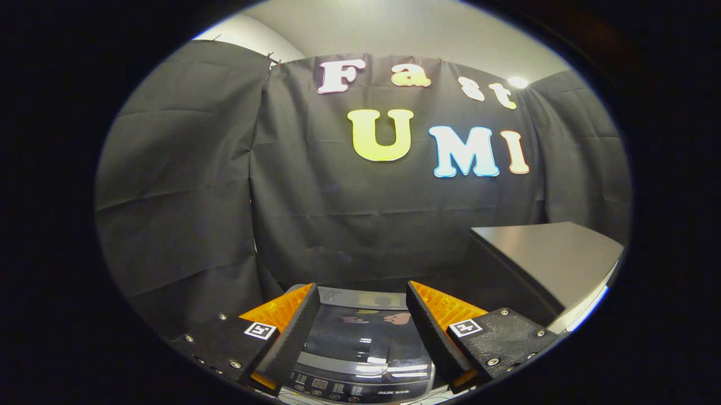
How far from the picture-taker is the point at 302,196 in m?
0.82

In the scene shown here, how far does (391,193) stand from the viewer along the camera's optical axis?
0.86m

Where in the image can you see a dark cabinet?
(546,253)

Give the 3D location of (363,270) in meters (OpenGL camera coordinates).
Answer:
(-0.013, -0.354, -0.896)

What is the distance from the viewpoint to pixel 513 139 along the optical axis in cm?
73.4

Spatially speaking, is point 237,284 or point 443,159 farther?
point 443,159

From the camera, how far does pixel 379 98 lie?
2.663 ft

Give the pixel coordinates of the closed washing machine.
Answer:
(360,343)

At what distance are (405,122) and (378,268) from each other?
0.86 meters

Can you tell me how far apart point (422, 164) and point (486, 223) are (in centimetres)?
48.8

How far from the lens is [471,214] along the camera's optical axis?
0.83 m

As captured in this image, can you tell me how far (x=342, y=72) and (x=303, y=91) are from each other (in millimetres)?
270

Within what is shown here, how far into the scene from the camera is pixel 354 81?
79.0 centimetres

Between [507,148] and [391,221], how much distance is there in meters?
0.82

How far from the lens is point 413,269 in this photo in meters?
0.89

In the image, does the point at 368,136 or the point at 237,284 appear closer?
the point at 237,284

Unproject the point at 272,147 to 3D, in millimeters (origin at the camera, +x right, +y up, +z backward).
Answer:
(-435, 337, -739)

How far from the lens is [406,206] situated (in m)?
0.87
